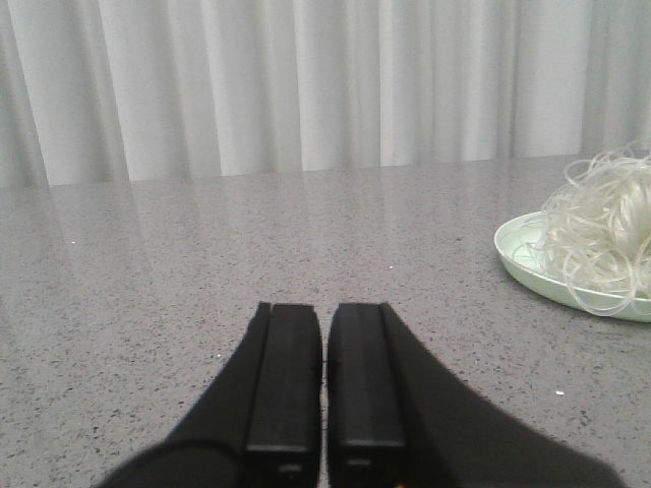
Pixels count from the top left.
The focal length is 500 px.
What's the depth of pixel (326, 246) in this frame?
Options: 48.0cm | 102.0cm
48.0cm
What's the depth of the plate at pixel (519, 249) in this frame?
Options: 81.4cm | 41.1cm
41.1cm
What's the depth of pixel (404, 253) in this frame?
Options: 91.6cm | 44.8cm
44.8cm
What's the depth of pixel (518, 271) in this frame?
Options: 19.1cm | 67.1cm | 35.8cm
35.8cm
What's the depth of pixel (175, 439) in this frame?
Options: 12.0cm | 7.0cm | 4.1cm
7.0cm
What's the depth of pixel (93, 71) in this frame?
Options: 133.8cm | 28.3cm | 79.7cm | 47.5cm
79.7cm
